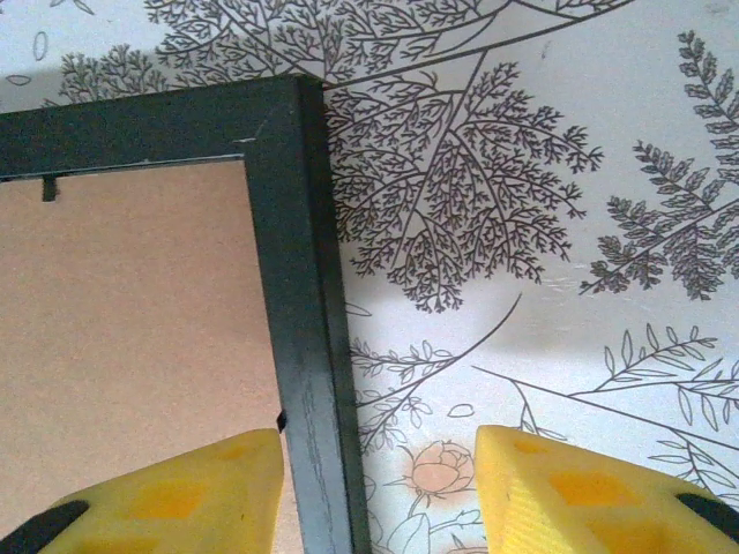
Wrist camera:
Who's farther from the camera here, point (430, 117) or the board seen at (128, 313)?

the board seen at (128, 313)

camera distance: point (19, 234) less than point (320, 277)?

no

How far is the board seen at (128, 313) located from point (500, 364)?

102 mm

